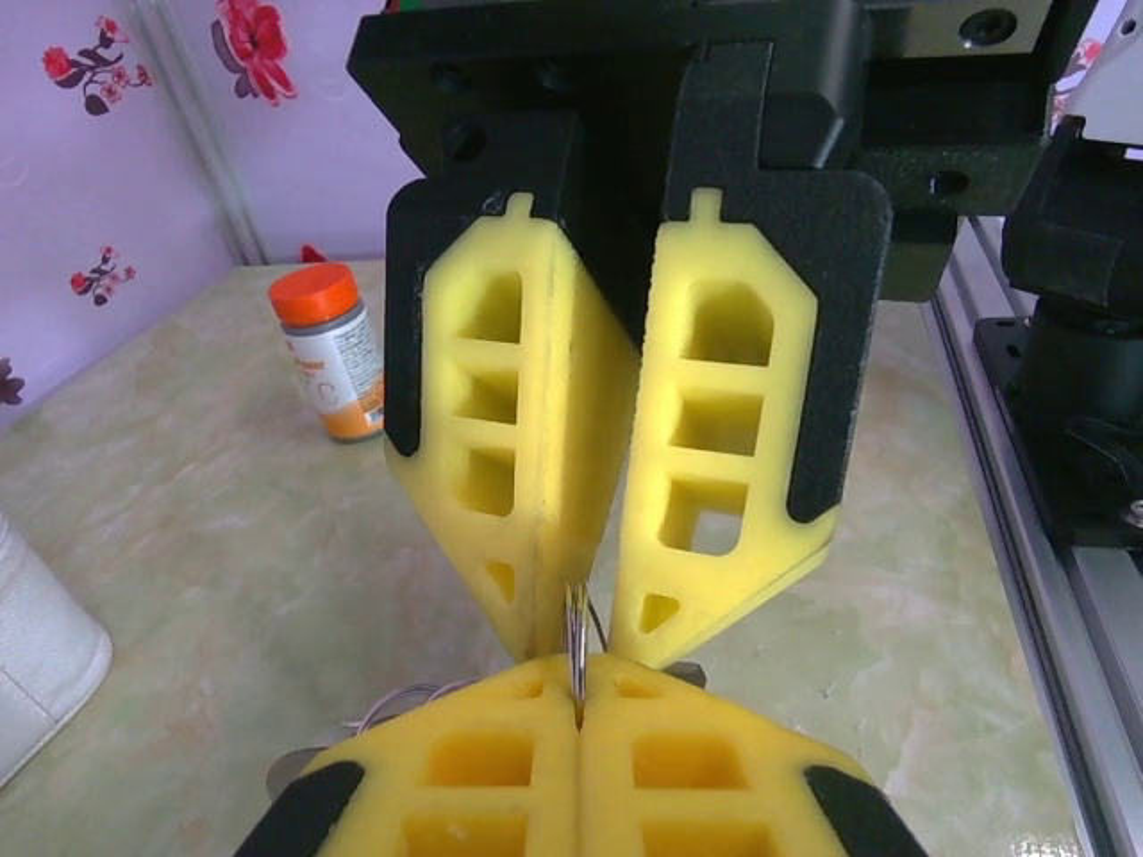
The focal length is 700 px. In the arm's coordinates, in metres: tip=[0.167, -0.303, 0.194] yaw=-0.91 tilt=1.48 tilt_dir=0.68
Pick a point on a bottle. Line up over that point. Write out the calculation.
Bottle: at (315, 302)
Spot straight below the gripper: (579, 647)
Gap right in the image ≈ -0.174 m
Gap up in the image ≈ 0.320 m
Image right, in the arm's axes = (cos(yaw), sin(yaw)) = (cos(-0.91), sin(-0.91)) = (0.614, -0.790)
Image up, in the arm's axes = (-sin(yaw), cos(yaw)) = (0.790, 0.614)
Move = gap right × image right + gap up × image up = -0.174 × (0.614, -0.790) + 0.320 × (0.790, 0.614) = (0.146, 0.334) m
Goal = tip + move = (0.167, -0.303) + (0.146, 0.334) = (0.313, 0.031) m
Distance to move = √(0.146² + 0.334²) = 0.365 m
Lined up to begin with (within 0.02 m)? 0.365 ≥ 0.02, so no
